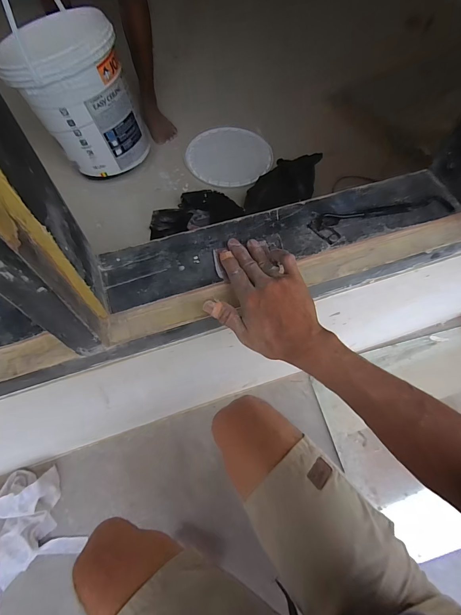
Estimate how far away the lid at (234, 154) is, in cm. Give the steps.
Edge pixels: (185, 157), (273, 157)
Actual span parallel to the image plane ≈ 31.6 cm
Apparent span = 273 - 185 = 88 px
Focal length ≈ 320 px
Depth = focal length · actual span / apparent span = 320 · 31.6 / 88 = 114.9 cm
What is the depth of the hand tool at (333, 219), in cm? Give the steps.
Edge pixels: (314, 233), (446, 199)
Actual span parallel to the image plane ≈ 19.5 cm
Apparent span = √((446 - 314)² + (233 - 199)²) = 136 px
Depth = focal length · actual span / apparent span = 320 · 19.5 / 136 = 45.9 cm
